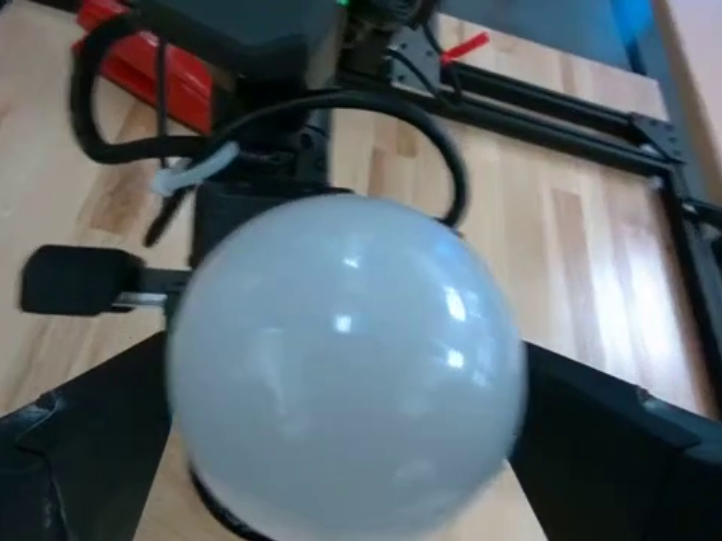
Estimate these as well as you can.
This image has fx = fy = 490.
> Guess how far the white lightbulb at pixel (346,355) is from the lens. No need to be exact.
Along the camera's viewing axis, the white lightbulb at pixel (346,355) is 8 cm out.
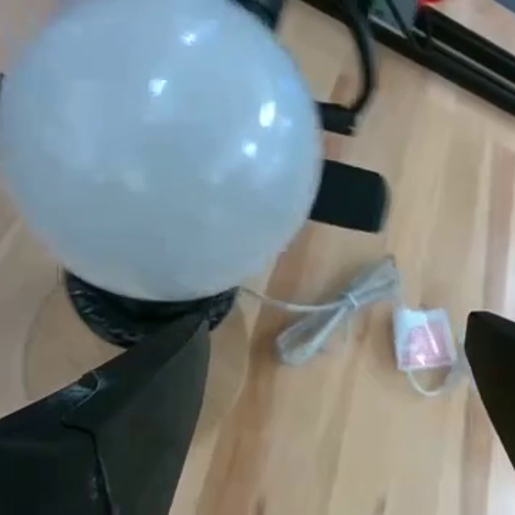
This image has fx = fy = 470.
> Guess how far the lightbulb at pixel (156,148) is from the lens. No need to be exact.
Along the camera's viewing axis, the lightbulb at pixel (156,148) is 9 cm out.
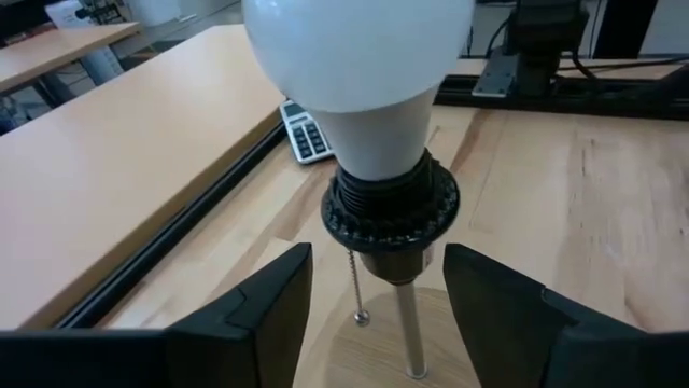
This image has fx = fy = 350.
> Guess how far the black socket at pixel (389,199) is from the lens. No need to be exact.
Along the camera's viewing axis, the black socket at pixel (389,199) is 11 cm out.
